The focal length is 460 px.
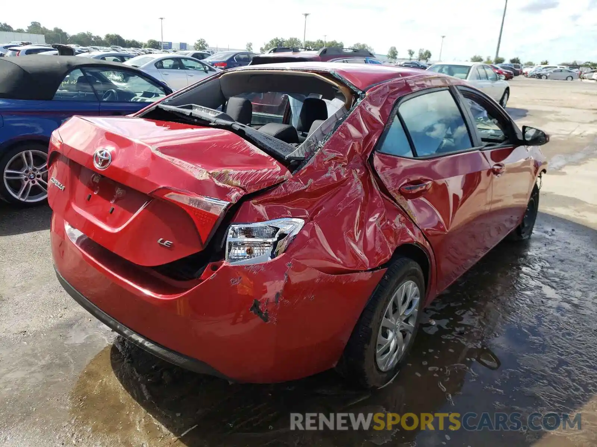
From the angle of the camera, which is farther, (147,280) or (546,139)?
(546,139)

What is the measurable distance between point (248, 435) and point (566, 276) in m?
3.19

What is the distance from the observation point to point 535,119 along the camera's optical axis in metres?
13.7

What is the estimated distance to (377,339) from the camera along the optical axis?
228 centimetres

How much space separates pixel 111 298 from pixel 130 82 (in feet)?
16.3

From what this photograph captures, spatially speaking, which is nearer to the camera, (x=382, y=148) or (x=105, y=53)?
(x=382, y=148)

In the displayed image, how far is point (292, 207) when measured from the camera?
1.87 meters

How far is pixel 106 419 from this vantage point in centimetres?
219

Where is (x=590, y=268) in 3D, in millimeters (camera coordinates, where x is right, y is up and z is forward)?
(2664, -407, 4164)

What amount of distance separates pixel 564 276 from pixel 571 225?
1.58 meters

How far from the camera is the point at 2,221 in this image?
15.2ft

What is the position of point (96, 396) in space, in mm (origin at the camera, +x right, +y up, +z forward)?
(-1035, -890, 2338)

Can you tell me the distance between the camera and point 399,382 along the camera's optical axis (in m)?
2.56

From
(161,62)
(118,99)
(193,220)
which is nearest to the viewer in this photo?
(193,220)

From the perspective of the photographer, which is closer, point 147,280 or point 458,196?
point 147,280

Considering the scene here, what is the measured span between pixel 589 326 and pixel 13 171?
17.8 ft

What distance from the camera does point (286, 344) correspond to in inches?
73.3

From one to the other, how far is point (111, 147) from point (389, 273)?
142 cm

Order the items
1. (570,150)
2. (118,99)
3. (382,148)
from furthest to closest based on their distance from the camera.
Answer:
(570,150)
(118,99)
(382,148)

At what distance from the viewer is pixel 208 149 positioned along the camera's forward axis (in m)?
1.95

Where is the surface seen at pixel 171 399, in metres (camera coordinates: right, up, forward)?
(-0.65, -0.90, 2.33)

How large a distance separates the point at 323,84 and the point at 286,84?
0.38 m

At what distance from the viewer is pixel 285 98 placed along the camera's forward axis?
136 inches
